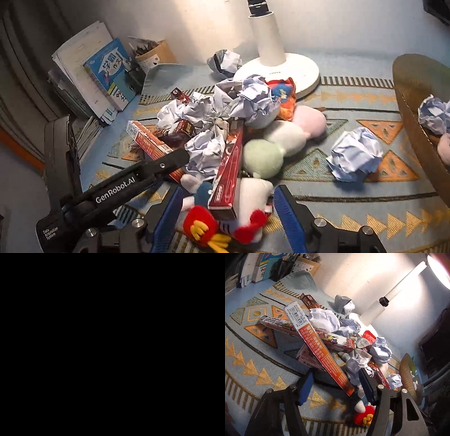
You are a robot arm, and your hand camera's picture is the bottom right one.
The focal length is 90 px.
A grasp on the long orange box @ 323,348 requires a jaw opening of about 1.7 centimeters.
